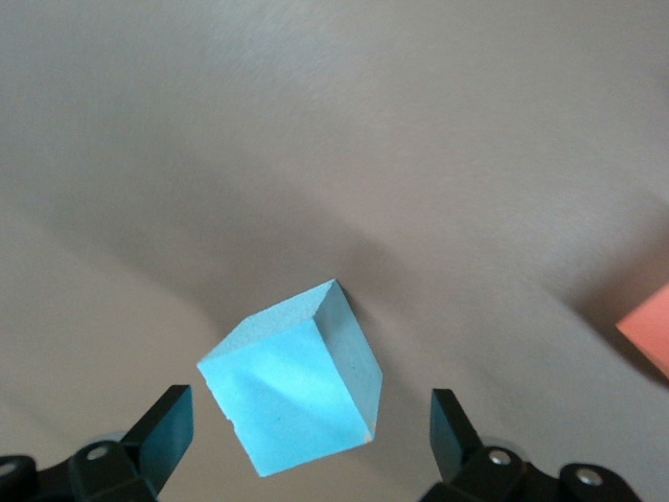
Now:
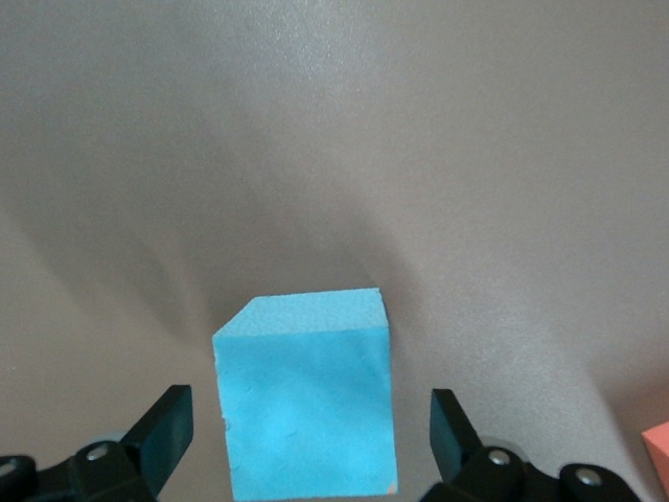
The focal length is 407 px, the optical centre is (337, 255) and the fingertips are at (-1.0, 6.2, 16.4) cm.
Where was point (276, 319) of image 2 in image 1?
[245, 335]
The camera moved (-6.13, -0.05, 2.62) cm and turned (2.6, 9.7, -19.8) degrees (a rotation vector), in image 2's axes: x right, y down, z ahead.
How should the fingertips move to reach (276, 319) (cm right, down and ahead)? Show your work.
Match in image 1: (245, 335)
Lens distortion: small
Corrected for the turn = (245, 335) rotated by (-2.6, -9.7, 19.8) degrees = (142, 309)
Shift in x = 142 − 276 = -134 px
Pixels from centre = 142 − 337 = -195 px
Depth = (focal length × move right − pixels from centre × move ahead) ÷ shift = (407 × (-6.13) − (-195) × 2.62) ÷ (-134) = (-2494.91 − (-510.9)) ÷ (-134) = -1984.01 ÷ (-134) = 14.8 cm
Right of the camera = (x − centre x) × depth ÷ focal length = (276 − 337) × 14.8 ÷ 407 = -2.2 cm
Down from the camera = (y − centre y) × depth ÷ focal length = (319 − 255) × 14.8 ÷ 407 = 2.3 cm
From the fingertips = (right, down, depth) − fingertips = (-2.2, 2.3, 14.8) − (-1.0, 6.2, 16.4) = (-1.2, -3.9, -1.6) cm
Between the fingers? no
